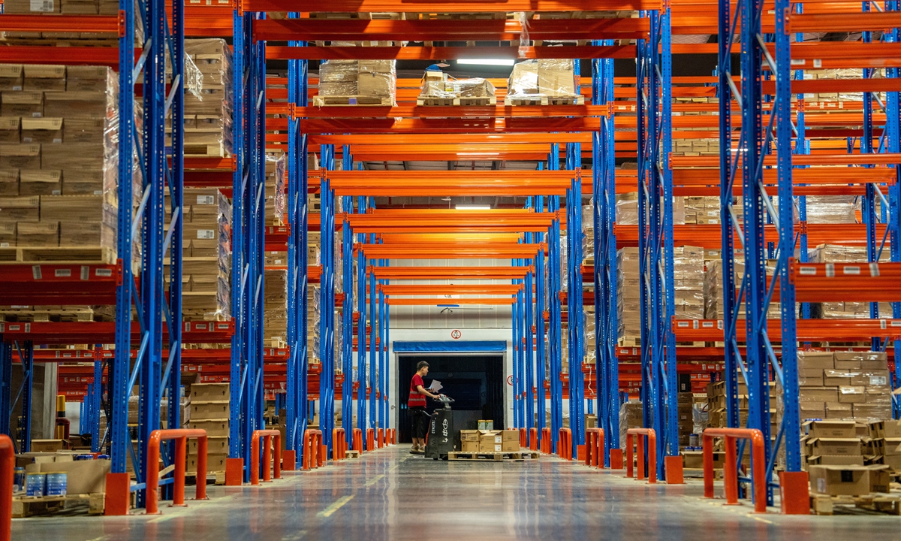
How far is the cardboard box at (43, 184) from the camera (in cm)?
779.7
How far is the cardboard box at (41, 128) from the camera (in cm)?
782.8
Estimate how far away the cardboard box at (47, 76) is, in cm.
796.5
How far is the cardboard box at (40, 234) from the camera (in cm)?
770.3
